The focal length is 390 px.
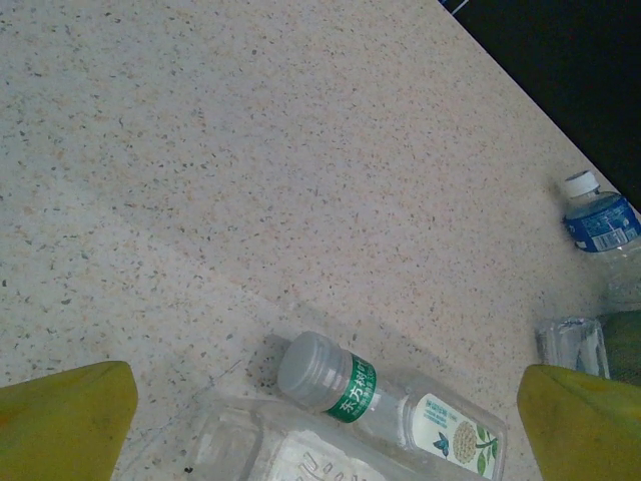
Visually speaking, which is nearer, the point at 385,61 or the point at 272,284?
the point at 272,284

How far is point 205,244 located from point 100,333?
78 mm

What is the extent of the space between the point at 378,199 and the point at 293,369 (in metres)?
0.17

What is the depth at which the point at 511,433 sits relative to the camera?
13.79 inches

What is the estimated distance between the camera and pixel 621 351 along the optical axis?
397mm

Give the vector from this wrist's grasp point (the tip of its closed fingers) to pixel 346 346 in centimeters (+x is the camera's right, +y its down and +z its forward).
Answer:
(1.8, 4.4, 19.3)

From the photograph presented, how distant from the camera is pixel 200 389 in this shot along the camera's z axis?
23.0 cm

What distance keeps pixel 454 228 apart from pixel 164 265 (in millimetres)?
264

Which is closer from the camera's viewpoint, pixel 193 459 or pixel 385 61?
pixel 193 459

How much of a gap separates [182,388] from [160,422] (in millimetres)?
20

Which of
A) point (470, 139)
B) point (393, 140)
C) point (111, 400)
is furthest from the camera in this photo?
point (470, 139)

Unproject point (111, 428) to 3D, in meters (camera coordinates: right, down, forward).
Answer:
(-0.046, 0.042, 0.085)

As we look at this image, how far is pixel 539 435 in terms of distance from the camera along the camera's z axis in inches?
3.35

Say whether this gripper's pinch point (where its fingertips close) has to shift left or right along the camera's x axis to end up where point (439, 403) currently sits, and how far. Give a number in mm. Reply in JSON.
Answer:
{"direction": "right", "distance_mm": 73}

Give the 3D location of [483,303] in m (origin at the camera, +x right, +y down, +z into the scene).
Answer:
(0.156, 0.060, 0.372)

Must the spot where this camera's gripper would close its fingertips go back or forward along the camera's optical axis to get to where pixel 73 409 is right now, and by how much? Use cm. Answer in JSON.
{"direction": "back", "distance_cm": 2.0}

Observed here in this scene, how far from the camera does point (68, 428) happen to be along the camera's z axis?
0.07 metres

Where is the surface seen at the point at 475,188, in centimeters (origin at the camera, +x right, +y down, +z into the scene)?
(16.2, -5.3, 40.7)

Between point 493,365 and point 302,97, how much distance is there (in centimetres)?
29.3

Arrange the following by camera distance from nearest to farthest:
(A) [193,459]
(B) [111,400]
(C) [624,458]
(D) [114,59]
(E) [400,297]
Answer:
1. (C) [624,458]
2. (B) [111,400]
3. (A) [193,459]
4. (D) [114,59]
5. (E) [400,297]

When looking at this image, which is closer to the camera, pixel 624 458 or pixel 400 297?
pixel 624 458

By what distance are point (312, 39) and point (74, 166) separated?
223 mm

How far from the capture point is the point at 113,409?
0.09 metres

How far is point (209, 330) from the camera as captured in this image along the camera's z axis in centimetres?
24.0

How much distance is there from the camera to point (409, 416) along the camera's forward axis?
0.23 metres

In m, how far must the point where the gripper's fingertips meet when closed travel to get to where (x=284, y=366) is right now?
0.15

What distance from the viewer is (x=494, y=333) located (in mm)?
370
